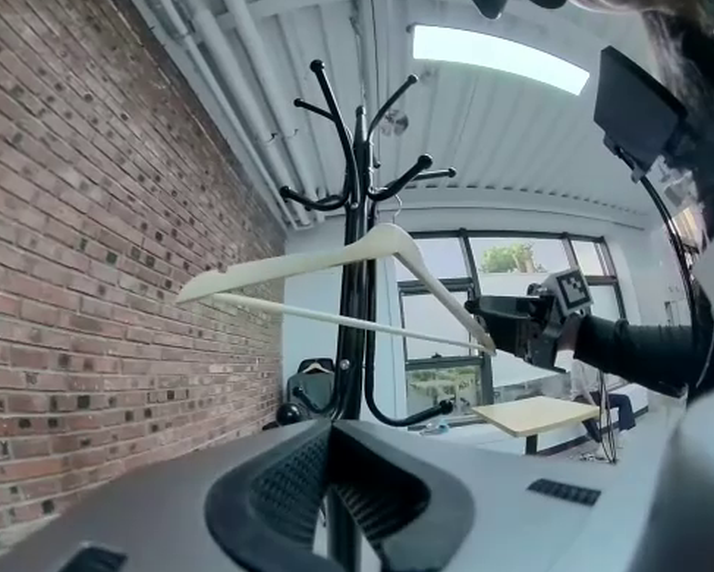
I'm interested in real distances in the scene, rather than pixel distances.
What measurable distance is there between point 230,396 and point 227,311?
1.687ft

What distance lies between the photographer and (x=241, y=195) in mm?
1419

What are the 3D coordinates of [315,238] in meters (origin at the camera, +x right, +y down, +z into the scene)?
(-0.431, -0.516, 2.341)

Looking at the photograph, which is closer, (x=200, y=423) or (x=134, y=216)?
(x=134, y=216)

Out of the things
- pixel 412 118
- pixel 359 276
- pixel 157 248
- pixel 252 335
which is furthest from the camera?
pixel 412 118

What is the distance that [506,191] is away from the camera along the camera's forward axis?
2293 mm

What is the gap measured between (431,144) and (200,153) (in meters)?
1.815

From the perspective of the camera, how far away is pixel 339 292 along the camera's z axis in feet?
6.991

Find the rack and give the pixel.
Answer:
(358,327)

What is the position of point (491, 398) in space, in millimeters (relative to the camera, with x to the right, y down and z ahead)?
(1430, 1110, 1962)

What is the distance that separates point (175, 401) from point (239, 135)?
5.107 feet

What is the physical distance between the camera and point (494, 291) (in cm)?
233.0

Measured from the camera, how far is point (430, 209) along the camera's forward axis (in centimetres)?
238.3

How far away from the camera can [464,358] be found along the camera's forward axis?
84.26 inches

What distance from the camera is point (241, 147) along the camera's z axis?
4.294ft

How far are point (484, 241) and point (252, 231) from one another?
2489 mm

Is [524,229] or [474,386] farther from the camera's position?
[524,229]

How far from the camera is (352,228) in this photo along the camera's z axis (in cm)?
36.3

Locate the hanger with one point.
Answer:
(361, 250)
